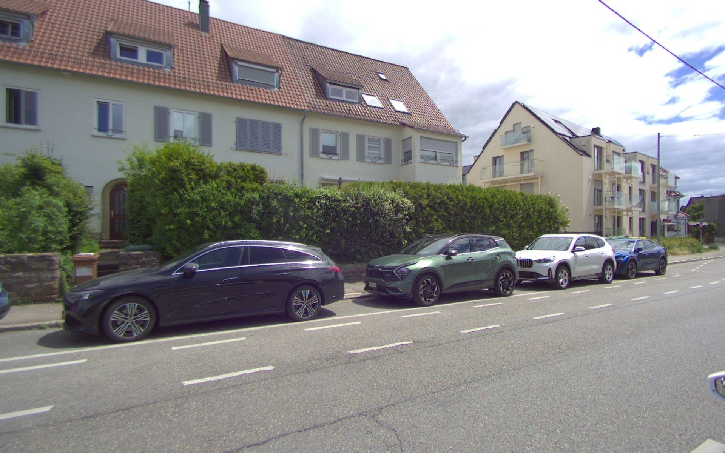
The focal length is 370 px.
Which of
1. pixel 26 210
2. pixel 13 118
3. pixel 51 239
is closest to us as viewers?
pixel 26 210

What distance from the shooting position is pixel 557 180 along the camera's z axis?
99.7ft

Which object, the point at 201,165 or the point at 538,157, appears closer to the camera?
the point at 201,165

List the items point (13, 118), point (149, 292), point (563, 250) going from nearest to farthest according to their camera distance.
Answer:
1. point (149, 292)
2. point (563, 250)
3. point (13, 118)

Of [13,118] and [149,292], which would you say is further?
[13,118]

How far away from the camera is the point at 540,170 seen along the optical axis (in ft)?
103

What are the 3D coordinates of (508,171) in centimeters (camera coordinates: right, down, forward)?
(1302, -508, 3390)

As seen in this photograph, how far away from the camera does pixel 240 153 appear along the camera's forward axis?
18278mm

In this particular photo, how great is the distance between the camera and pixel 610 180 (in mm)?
33042

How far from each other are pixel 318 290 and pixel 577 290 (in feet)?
24.9

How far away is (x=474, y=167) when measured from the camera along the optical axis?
36707 millimetres

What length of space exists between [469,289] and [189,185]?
8.07 m

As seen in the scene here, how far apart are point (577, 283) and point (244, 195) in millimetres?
10514

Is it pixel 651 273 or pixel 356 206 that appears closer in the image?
pixel 356 206

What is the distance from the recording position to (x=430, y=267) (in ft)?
28.6

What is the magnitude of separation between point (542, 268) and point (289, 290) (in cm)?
788

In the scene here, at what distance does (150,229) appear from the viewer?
10365 mm

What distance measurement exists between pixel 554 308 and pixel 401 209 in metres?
6.16

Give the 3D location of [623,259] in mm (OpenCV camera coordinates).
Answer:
(9498, 1073, 13669)

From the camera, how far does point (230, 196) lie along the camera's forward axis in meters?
10.0

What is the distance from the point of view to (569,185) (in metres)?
29.7

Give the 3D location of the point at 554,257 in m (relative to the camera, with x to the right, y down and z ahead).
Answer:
(5.64, 0.81, 11.08)

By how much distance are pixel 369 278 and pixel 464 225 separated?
700cm
